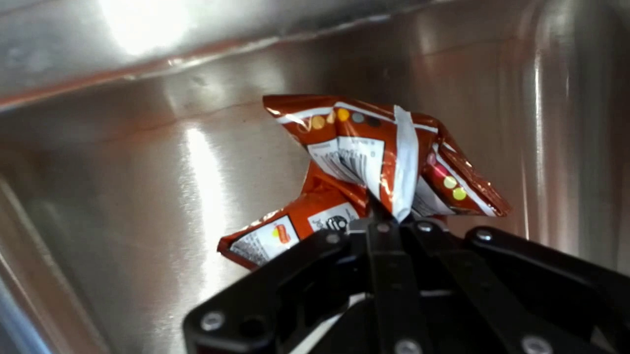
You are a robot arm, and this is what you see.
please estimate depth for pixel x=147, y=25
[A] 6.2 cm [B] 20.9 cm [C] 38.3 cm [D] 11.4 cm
[B] 20.9 cm
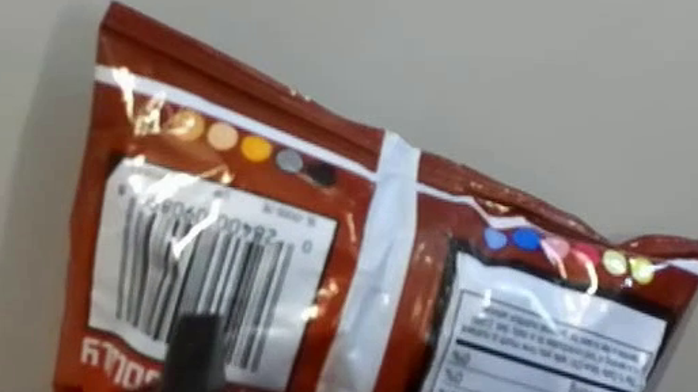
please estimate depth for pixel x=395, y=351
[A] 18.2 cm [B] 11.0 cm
[A] 18.2 cm
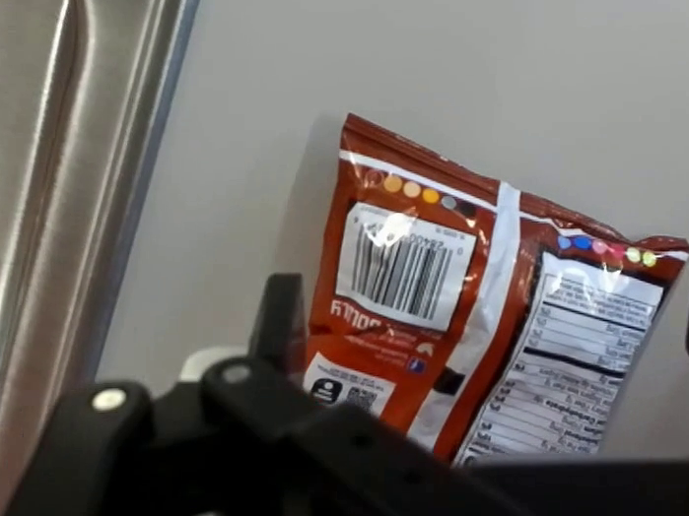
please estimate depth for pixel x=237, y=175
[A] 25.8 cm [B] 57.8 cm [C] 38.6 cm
[A] 25.8 cm
